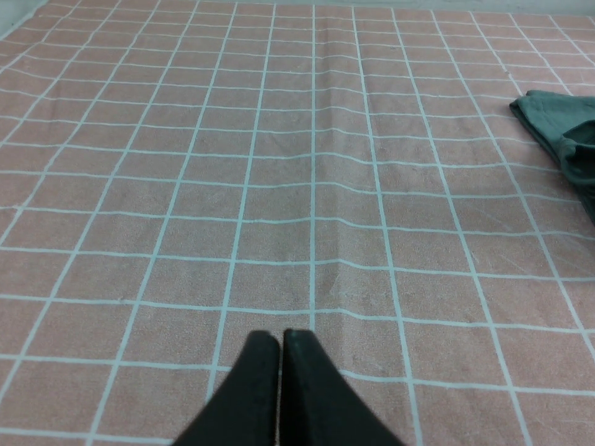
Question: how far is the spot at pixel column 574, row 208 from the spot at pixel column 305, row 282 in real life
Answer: Best guess: 20.0 centimetres.

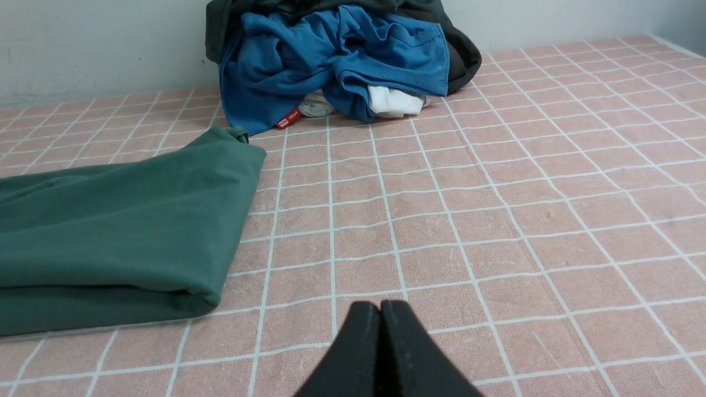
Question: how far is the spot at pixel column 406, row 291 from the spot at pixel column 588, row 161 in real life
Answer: Best guess: 23.7 centimetres.

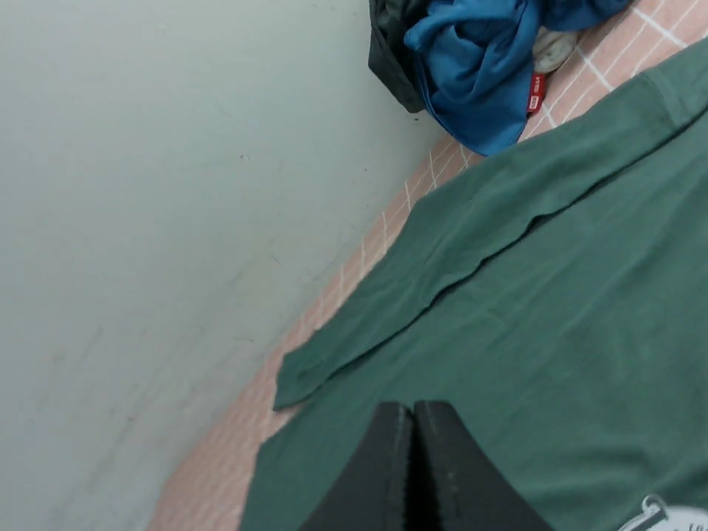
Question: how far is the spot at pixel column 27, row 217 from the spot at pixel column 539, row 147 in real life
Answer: Best guess: 64.2 centimetres.

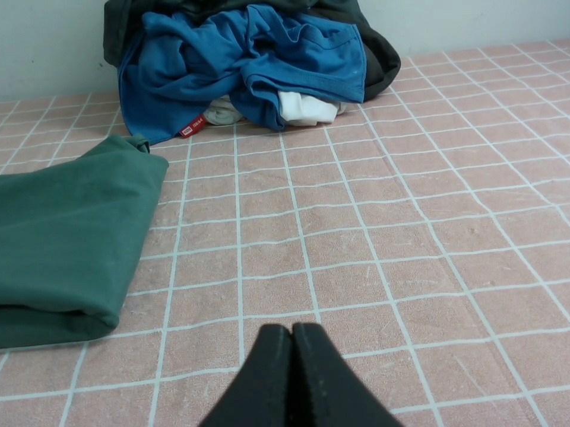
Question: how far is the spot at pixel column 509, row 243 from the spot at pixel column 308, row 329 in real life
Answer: Best guess: 31.0 centimetres.

